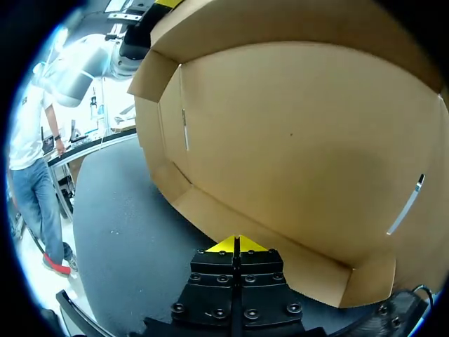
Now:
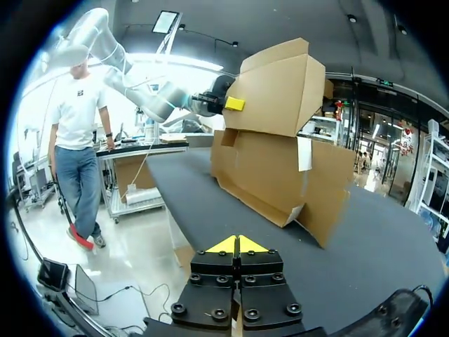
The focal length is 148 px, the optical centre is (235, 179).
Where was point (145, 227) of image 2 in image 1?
hidden
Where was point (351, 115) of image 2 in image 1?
hidden
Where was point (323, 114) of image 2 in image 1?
hidden
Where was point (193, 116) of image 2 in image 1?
hidden
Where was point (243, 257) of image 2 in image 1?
on the gripper
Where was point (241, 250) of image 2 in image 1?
on the gripper
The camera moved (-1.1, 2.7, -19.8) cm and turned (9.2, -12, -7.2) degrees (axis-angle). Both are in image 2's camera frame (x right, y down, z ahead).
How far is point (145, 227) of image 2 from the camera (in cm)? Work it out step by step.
Match in image 1: hidden, so can't triangulate
Depth by eye ~ 116.7 cm
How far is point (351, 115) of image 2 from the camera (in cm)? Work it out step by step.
Match in image 1: hidden, so can't triangulate
Depth by eye ~ 187.2 cm
